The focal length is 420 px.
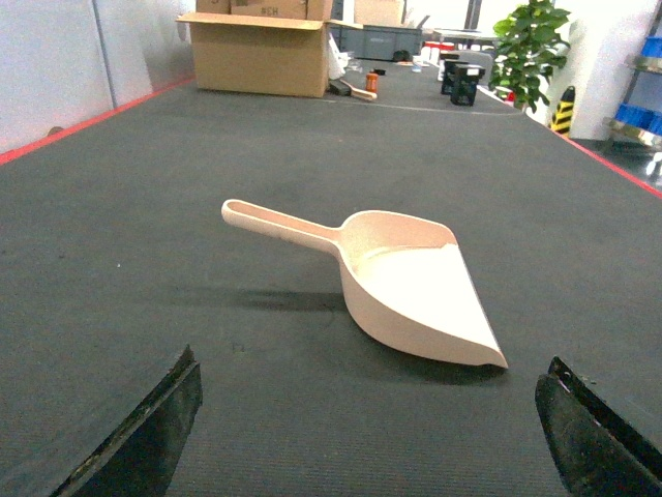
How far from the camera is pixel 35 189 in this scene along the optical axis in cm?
67.2

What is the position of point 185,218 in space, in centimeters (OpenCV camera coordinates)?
(-22.9, -5.5, 60.8)

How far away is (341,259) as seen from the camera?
0.41 metres

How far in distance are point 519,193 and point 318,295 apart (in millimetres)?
536

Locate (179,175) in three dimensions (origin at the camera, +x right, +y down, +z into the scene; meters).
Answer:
(-0.299, -0.149, 0.762)

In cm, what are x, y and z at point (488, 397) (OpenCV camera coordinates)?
(12.7, 12.2, 35.7)

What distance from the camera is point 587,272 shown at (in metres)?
0.55

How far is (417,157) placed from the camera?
0.96 metres

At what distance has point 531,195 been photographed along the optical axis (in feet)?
2.63

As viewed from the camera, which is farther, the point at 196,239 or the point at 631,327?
the point at 196,239

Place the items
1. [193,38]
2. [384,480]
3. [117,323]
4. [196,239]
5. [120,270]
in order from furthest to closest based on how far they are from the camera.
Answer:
[193,38]
[196,239]
[120,270]
[117,323]
[384,480]

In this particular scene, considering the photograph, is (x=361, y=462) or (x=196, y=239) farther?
(x=196, y=239)

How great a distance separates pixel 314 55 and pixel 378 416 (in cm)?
138.4

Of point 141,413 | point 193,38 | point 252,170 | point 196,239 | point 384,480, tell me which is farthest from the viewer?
point 193,38

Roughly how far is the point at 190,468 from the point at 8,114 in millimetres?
879

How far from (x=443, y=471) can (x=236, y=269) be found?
12.43 inches

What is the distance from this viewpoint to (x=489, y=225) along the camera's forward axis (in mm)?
666

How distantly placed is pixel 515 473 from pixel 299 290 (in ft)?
0.89

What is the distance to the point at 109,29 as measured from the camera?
1132 millimetres

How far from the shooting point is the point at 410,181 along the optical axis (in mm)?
821

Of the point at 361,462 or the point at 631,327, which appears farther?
the point at 631,327

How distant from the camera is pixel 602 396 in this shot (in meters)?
0.08

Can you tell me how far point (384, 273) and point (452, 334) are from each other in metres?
0.16
